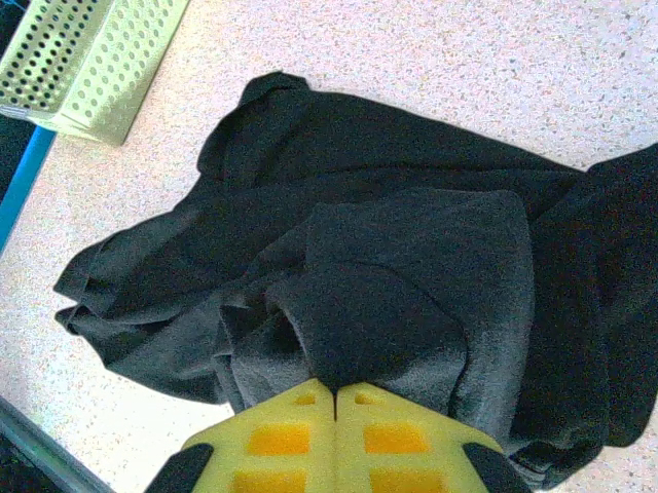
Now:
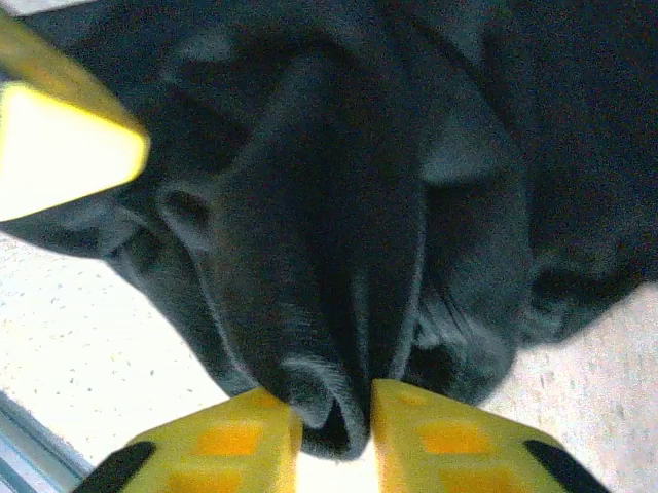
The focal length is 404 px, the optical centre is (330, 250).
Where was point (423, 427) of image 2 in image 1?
on the gripper
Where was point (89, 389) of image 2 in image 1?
out of view
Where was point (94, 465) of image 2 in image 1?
out of view
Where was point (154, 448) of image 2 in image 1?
on the gripper
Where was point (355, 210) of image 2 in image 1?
hidden
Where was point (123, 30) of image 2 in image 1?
[212, 229]
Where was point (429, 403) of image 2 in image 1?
on the gripper
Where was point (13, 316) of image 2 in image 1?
[138, 445]
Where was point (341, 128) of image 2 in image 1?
hidden
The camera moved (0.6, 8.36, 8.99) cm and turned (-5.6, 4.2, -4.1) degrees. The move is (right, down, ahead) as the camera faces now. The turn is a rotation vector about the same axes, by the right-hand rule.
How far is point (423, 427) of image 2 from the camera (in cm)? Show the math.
In image 1: it moves with the camera, so can't triangulate
Depth by eye ≈ 7.1 cm
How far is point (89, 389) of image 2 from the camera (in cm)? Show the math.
In image 1: out of view, so can't triangulate
Depth by eye ≈ 24.1 cm
